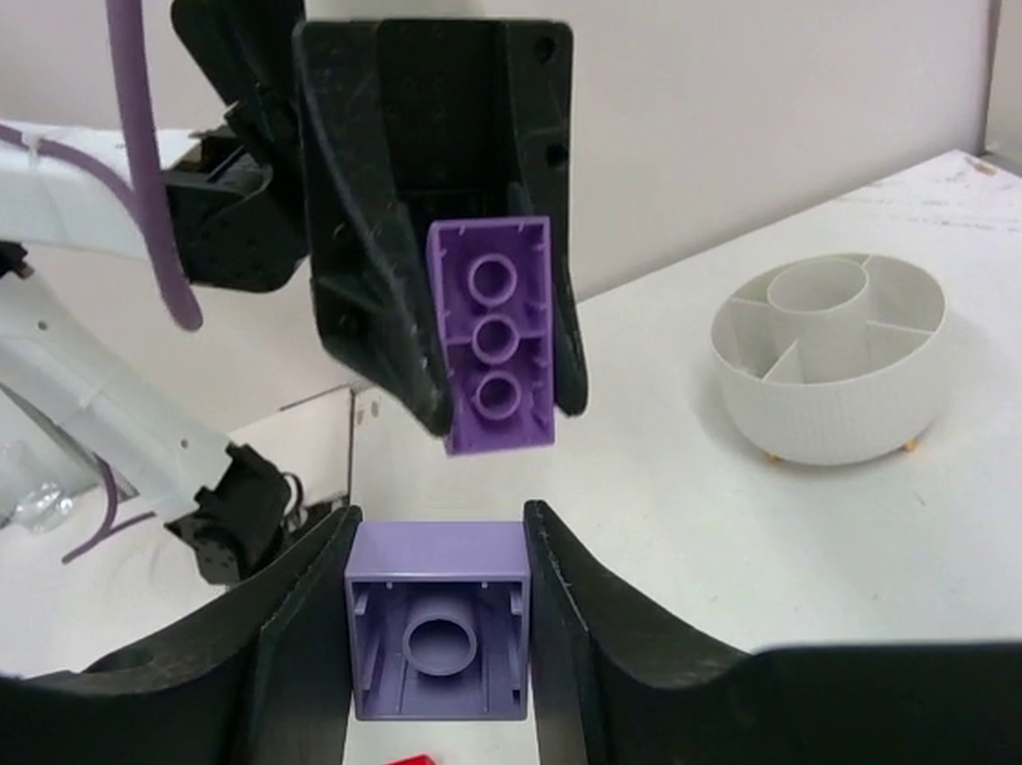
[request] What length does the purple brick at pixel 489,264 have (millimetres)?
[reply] About 62 millimetres
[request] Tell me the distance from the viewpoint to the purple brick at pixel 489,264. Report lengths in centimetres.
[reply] About 19.3 centimetres
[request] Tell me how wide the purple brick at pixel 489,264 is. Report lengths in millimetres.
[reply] About 29 millimetres
